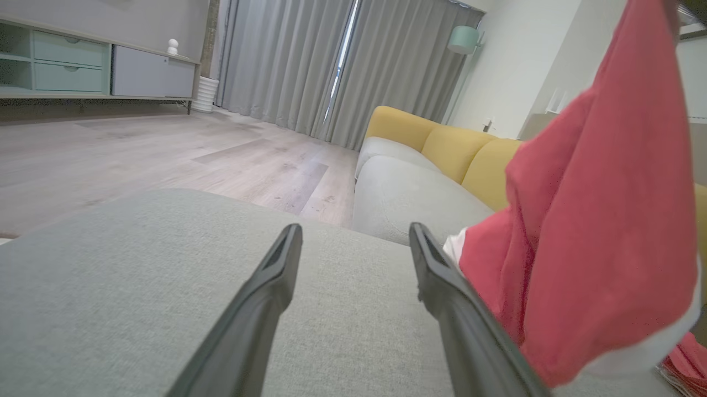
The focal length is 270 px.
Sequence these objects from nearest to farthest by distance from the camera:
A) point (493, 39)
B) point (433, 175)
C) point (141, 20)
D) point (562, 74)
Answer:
1. point (433, 175)
2. point (562, 74)
3. point (141, 20)
4. point (493, 39)

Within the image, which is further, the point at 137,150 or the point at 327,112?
the point at 327,112

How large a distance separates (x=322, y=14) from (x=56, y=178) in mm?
3253

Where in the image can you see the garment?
(585, 231)

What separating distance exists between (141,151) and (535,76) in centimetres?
245.9

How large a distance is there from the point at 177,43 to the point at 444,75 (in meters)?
2.92

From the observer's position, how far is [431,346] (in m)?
0.26

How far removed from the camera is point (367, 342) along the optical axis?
0.24 m

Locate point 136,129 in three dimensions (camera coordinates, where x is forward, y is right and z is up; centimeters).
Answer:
(173.5, -142.6, 53.6)

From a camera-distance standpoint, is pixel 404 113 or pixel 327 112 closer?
pixel 404 113

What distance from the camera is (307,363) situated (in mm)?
210

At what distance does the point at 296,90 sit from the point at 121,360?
3741mm

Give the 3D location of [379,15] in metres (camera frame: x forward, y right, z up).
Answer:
(3.176, 0.311, 2.333)

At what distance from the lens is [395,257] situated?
1.361 ft

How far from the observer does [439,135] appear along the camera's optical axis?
2379 mm

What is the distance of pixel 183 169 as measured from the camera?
138.8 cm

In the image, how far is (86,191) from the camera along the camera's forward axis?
3.092ft

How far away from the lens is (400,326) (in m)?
0.27
